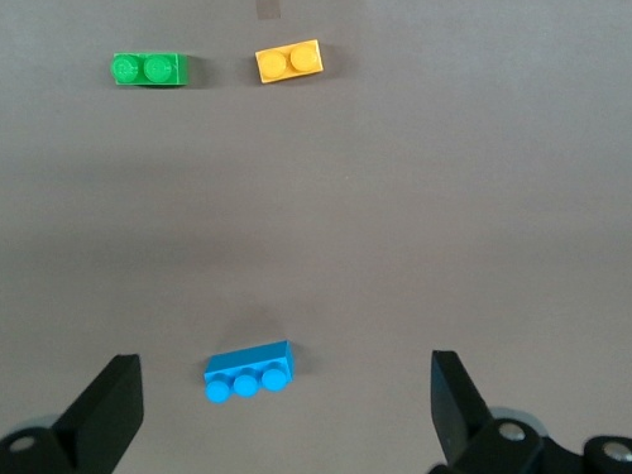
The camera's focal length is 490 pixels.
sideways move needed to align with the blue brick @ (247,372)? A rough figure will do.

Something like 7 centimetres left.

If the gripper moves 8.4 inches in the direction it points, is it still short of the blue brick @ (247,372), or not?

yes

